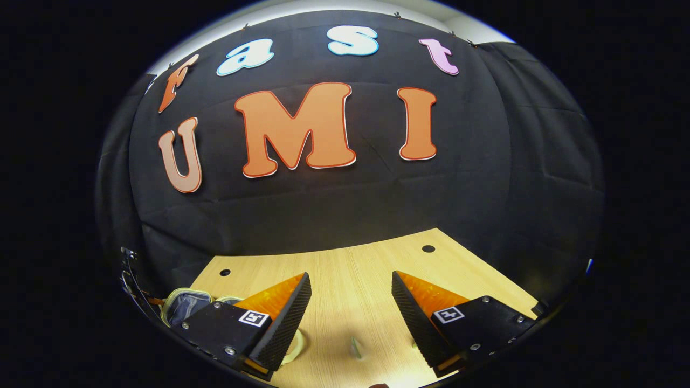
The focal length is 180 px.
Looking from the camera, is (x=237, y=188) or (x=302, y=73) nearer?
(x=302, y=73)

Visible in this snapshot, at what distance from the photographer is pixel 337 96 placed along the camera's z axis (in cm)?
43.0

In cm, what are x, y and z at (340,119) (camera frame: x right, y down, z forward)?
(-1.2, -26.7, 46.4)

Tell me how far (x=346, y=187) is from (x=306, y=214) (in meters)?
0.17

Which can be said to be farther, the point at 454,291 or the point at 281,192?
the point at 281,192

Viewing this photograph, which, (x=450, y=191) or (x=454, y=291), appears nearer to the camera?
(x=454, y=291)

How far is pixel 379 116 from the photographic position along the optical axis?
479mm

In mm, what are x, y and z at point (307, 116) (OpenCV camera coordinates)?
(-110, -273, 444)

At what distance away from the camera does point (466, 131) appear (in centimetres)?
54.2

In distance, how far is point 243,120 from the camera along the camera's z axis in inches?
16.32

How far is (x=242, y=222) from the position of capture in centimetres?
56.9

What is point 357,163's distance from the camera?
0.54 m

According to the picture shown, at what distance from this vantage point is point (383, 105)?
46.4 centimetres

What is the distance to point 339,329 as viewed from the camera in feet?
1.01

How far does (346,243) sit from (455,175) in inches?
22.41

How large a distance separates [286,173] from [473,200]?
0.86 metres

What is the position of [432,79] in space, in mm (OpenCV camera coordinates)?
(326, -508, 431)

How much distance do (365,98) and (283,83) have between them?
26.2cm

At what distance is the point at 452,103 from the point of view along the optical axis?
483 millimetres

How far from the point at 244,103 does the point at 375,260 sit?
0.76 m

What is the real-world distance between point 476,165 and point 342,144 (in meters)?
0.64
